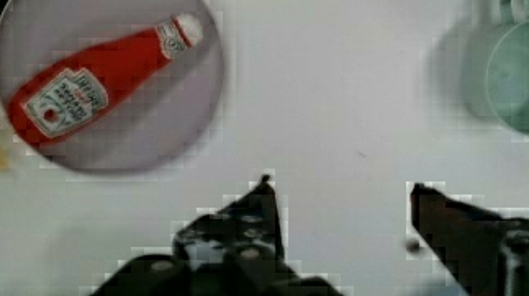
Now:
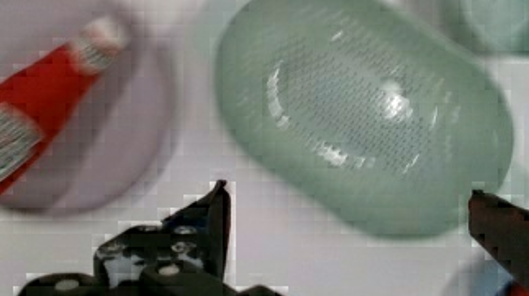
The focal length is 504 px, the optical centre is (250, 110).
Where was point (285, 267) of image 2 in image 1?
[173, 192]
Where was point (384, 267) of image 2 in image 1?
hidden
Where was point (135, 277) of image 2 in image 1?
on the gripper
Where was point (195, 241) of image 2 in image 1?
on the gripper
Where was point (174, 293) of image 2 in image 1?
on the gripper
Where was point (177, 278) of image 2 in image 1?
on the gripper
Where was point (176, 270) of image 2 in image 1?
on the gripper
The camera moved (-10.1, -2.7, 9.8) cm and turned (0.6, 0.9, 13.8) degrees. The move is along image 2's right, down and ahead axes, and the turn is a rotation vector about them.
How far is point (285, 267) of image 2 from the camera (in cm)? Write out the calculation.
Match in image 1: (173, 192)
Lens distortion: small
With the camera's turn undone = (173, 192) rotated by (-0.6, -0.9, -13.8) degrees = (187, 215)
Shift in x = 187 - 285 = -98 px
Pixels from centre = 187 - 250 = -63 px
Depth = (focal length * move right - pixels from centre * move ahead) / shift = (504 * (-10.1) - (-63) * 9.8) / (-98) = (-5090.4 - (-617.4)) / (-98) = -4473 / (-98) = 45.6 cm
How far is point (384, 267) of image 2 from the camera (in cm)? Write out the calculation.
Match in image 1: hidden, so can't triangulate
Estimated depth: about 46.2 cm
